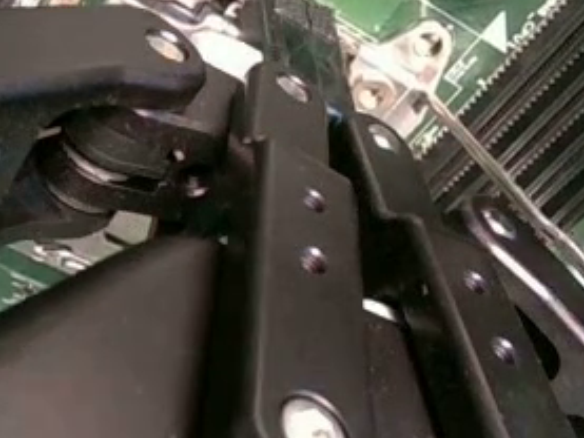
From the viewpoint of this photo, the surface at (382,302) is 0.107 m away.
The z-distance from the camera to the surface at (205,291) is 0.087 m.
Measured from the camera, the surface at (142,377) is 0.074 m away.
